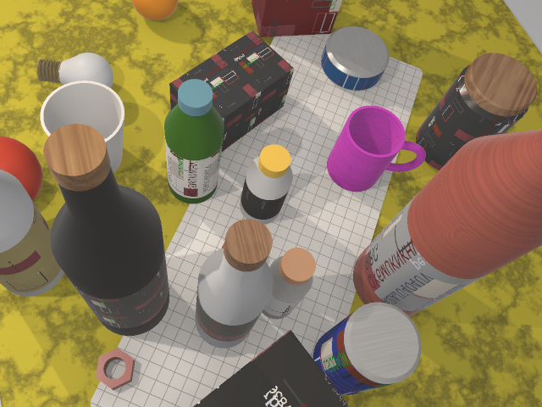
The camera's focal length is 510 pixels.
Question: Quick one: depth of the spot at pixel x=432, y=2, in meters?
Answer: I'd say 0.774 meters.

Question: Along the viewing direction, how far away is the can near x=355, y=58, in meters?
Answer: I'd estimate 0.656 meters.

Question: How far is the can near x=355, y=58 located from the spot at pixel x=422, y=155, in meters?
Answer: Close to 0.168 meters.

